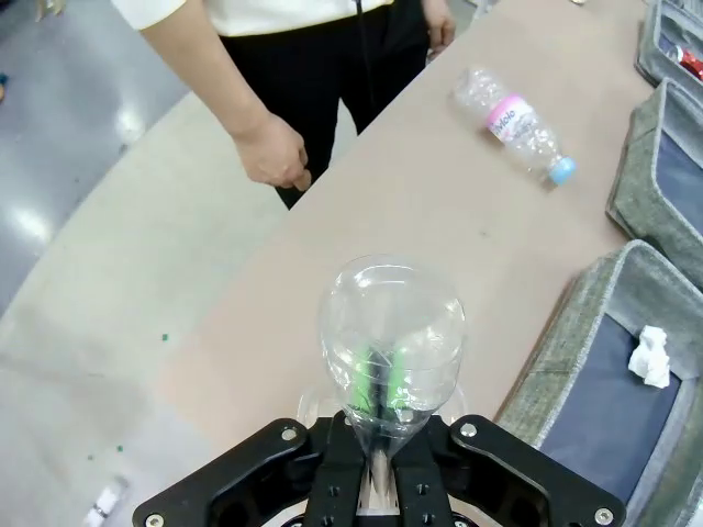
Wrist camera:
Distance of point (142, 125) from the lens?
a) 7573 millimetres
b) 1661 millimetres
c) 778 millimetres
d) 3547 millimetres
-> b)
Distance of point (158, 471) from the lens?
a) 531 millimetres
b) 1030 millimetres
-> b)
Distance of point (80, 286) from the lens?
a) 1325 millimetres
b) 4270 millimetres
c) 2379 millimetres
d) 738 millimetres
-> a)
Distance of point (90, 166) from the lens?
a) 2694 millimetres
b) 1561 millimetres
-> b)
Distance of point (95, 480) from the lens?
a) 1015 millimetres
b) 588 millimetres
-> a)
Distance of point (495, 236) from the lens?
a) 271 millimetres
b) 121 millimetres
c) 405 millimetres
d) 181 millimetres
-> c)
